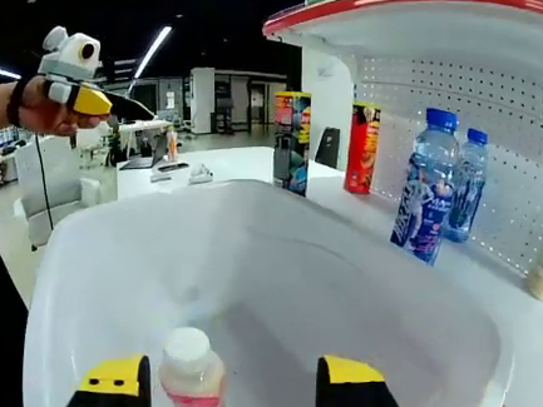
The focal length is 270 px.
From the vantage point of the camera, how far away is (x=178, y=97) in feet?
20.004

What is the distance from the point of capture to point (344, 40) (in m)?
0.515

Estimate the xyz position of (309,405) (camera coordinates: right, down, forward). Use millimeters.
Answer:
(59, 259, 269)

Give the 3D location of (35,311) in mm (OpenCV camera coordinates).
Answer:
(-162, 71, 116)

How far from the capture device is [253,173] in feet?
4.376

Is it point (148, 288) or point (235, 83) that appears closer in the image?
point (148, 288)

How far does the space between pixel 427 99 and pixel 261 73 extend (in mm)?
6744

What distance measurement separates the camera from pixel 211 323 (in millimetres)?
404

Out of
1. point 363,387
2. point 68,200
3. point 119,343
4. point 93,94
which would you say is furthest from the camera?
point 68,200

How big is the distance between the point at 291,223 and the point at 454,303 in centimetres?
22.4

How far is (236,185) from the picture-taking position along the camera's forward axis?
0.401 m

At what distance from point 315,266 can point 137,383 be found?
26.5 centimetres

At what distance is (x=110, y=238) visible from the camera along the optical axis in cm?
30.0

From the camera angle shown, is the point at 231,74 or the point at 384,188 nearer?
the point at 384,188

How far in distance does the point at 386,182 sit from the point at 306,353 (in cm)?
47.3

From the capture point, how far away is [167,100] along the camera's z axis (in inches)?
237.04

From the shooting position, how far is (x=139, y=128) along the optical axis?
16.872ft

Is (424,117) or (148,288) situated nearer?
(148,288)

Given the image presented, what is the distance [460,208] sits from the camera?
386 millimetres

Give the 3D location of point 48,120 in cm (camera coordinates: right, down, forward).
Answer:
(-29.6, -12.6, 25.2)

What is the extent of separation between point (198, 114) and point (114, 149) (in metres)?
2.189

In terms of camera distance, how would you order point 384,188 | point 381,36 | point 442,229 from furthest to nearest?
point 384,188, point 381,36, point 442,229

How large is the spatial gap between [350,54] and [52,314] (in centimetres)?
77.5
